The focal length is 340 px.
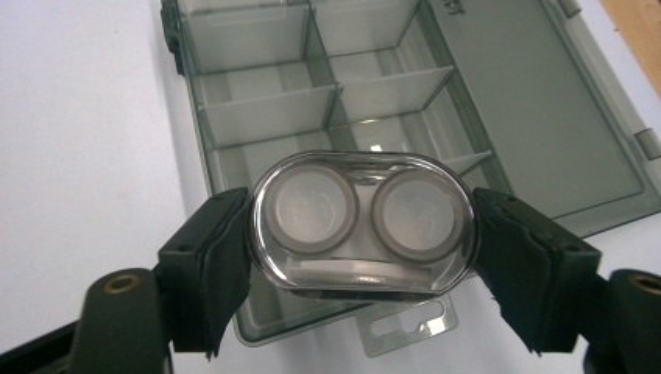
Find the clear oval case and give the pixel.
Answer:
[362,223]

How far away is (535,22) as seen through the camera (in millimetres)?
245

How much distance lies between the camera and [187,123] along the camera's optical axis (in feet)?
0.61

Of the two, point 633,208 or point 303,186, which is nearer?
point 303,186

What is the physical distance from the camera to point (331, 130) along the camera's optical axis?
186mm

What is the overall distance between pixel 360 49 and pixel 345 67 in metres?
0.02

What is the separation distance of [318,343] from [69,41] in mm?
214

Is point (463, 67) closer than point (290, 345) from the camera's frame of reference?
No

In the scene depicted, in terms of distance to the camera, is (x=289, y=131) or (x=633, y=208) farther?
(x=633, y=208)

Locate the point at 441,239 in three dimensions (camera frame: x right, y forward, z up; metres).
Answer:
(0.025, 0.077, -0.012)

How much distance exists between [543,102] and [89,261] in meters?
0.28

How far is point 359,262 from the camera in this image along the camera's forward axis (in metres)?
0.08

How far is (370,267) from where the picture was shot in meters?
0.08

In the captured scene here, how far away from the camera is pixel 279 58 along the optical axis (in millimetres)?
200

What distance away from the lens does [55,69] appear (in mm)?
184

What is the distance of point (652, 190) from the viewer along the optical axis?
21.3 centimetres

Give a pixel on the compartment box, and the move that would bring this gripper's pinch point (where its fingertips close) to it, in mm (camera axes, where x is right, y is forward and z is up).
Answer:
(328,100), offset (-10, 53, 49)

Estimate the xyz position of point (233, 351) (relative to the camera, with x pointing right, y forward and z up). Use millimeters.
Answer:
(-45, 155, -76)

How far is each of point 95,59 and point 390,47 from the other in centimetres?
17.5
